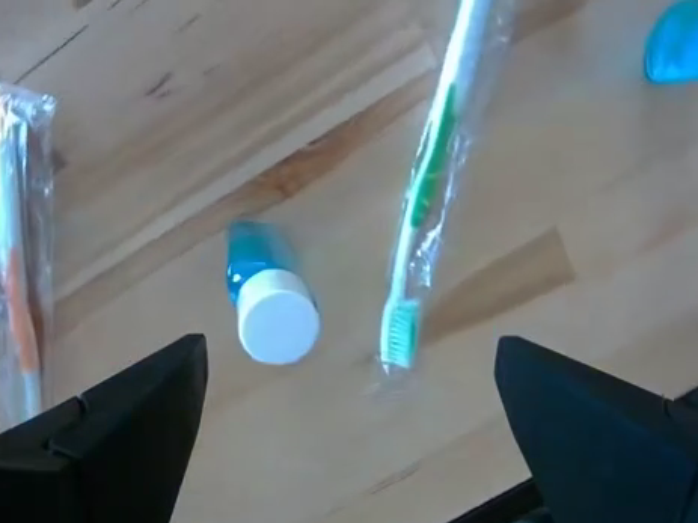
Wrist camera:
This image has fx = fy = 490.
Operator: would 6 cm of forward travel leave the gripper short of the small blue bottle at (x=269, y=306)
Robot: Nope.
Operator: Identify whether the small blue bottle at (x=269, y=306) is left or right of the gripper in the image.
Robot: Left.
